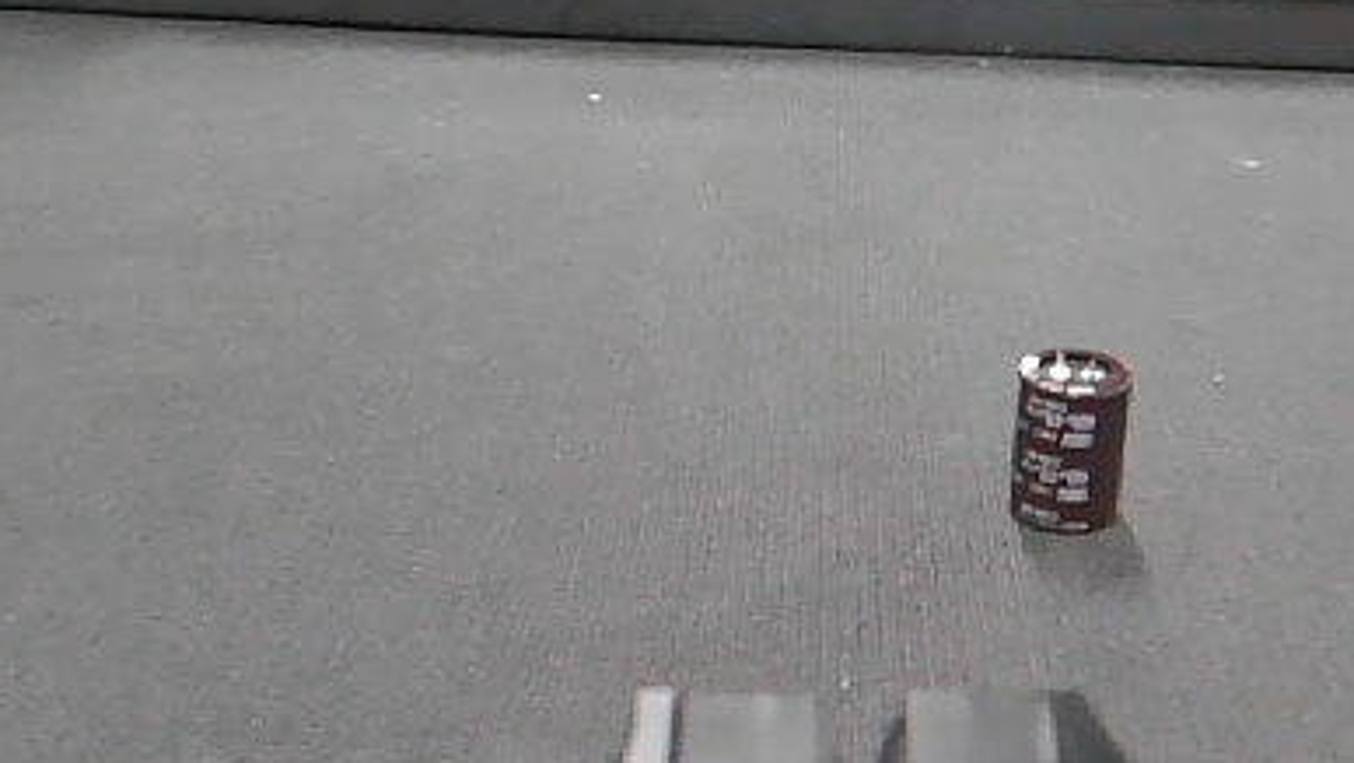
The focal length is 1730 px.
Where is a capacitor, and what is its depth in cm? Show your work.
Position in the image: (1072, 446)
Endpoints: (1064, 534), (1078, 353)
Size in the image = sqrt((1078 - 1064)^2 + (534 - 353)^2) = 182 px
Real size: about 4.8 cm
Distance = focal length * real size / size in the image = 1730 * 4.8 / 182 = 45.6 cm
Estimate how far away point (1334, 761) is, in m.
0.38
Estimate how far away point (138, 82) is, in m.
0.81
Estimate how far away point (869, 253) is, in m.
0.65
